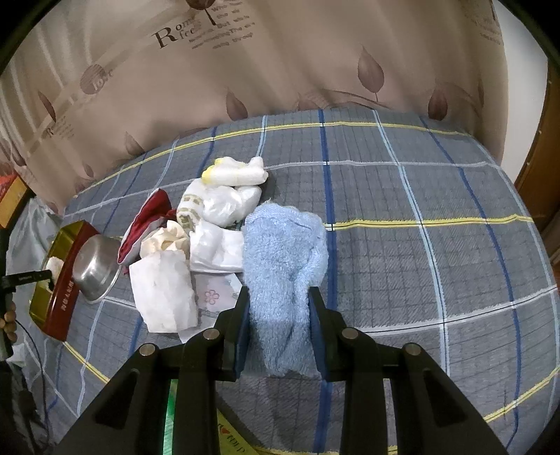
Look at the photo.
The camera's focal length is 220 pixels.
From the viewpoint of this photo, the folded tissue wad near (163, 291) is 157 millimetres away.
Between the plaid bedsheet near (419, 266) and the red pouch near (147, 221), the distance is 288 millimetres.
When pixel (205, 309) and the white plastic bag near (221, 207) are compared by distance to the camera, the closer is pixel (205, 309).
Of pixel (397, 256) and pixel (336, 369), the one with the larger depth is pixel (397, 256).
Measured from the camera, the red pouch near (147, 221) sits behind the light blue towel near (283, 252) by 94 millimetres.
